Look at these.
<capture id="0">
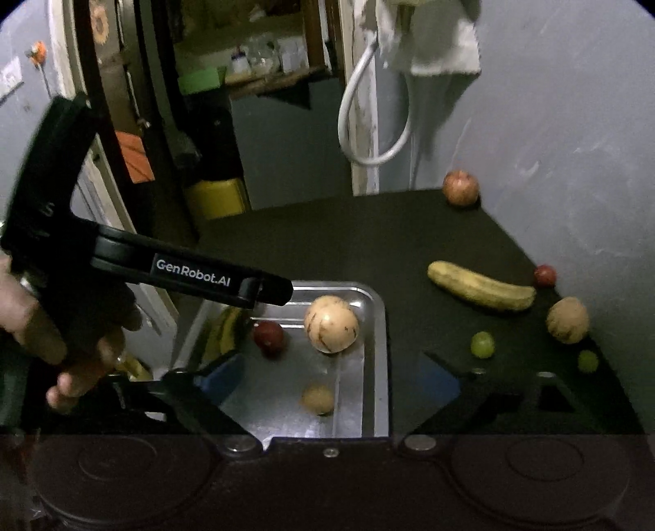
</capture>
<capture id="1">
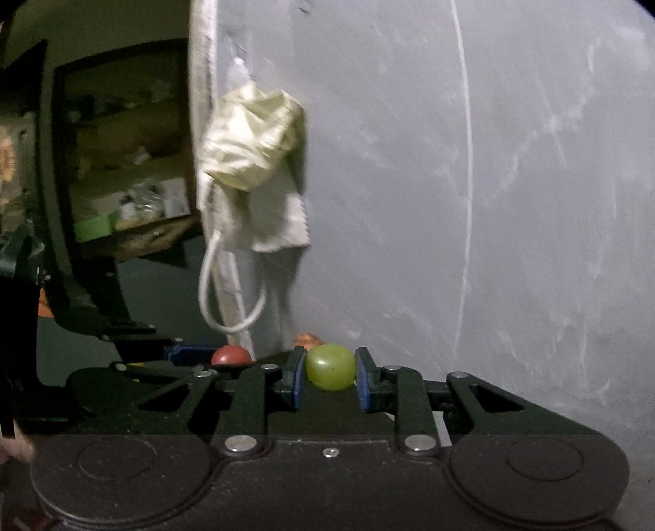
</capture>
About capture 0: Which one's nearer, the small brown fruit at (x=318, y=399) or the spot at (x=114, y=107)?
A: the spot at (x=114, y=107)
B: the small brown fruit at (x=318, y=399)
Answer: B: the small brown fruit at (x=318, y=399)
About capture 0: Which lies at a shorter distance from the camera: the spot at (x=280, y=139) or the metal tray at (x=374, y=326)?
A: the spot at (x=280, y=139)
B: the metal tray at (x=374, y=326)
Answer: B: the metal tray at (x=374, y=326)
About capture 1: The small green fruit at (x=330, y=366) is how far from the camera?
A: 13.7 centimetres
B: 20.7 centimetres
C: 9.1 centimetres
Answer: A: 13.7 centimetres
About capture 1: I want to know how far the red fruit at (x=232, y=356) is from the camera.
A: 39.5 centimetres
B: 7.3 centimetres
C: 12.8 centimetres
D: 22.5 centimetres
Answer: D: 22.5 centimetres
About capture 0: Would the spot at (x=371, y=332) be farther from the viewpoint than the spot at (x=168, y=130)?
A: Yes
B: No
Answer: B: No
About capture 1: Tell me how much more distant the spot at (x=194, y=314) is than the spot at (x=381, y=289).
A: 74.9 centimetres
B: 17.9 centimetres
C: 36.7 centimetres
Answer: A: 74.9 centimetres
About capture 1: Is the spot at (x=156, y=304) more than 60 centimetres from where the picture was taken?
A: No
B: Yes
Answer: B: Yes
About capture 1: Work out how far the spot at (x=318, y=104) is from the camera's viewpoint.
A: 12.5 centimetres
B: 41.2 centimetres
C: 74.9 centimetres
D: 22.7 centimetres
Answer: B: 41.2 centimetres
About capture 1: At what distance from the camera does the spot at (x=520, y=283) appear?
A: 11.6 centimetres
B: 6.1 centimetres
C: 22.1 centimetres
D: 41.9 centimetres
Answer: C: 22.1 centimetres
